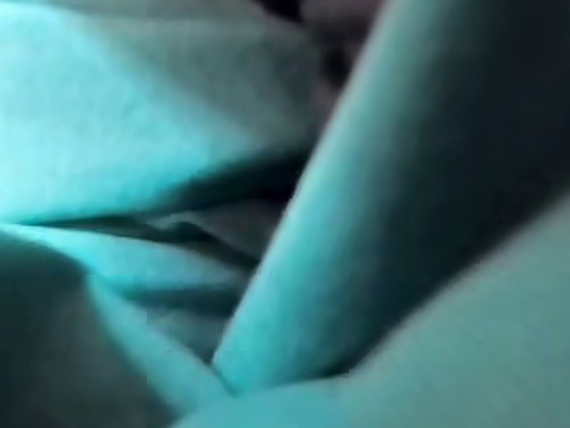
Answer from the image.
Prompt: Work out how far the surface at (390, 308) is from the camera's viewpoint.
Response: 5.8 centimetres.

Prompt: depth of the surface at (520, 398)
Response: 7.1 centimetres.

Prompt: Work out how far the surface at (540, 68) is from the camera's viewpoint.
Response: 10.8 centimetres.

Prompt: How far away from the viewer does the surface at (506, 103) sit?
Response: 6.7 centimetres.

